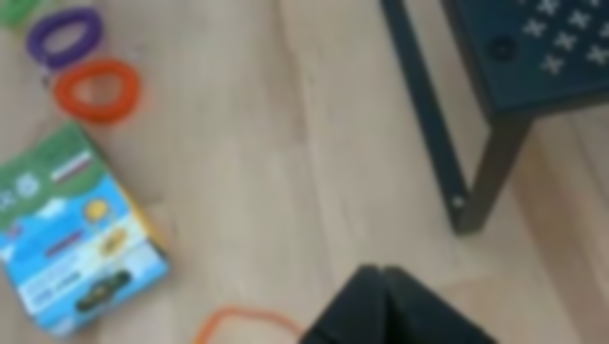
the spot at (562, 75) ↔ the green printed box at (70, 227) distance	25 cm
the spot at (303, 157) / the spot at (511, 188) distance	13 cm
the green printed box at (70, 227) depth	29 cm
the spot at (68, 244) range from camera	28 cm
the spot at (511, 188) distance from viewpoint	29 cm
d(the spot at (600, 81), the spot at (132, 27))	32 cm
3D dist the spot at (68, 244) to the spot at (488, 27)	24 cm
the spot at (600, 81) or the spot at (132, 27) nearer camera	The spot at (600, 81)
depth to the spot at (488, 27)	18 cm
